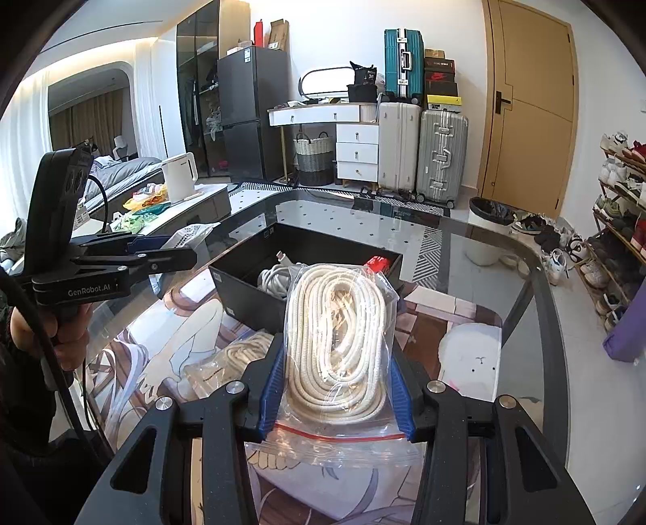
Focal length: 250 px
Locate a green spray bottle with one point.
not in view
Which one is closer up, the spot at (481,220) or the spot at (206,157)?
the spot at (481,220)
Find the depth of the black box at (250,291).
about 22 centimeters
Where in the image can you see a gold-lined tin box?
no gold-lined tin box in view
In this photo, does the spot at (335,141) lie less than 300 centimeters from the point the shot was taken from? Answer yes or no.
yes
